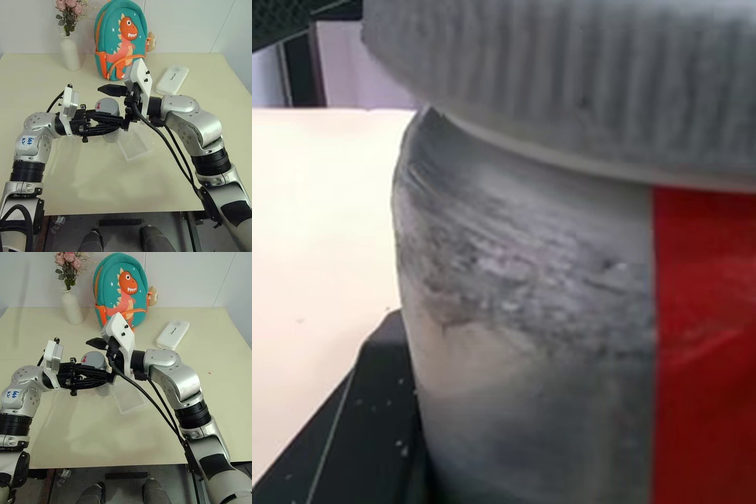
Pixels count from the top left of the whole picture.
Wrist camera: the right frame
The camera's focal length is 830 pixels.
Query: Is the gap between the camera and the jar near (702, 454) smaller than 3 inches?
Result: Yes.
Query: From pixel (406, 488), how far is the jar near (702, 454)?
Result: Best guess: 0.9 inches.
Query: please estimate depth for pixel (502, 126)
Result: Approximately 2.1 inches.
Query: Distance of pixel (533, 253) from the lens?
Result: I'd estimate 2.1 inches.
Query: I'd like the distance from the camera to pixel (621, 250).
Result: It's 2.1 inches away.
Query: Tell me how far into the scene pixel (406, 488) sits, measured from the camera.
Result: 2.4 inches, roughly.
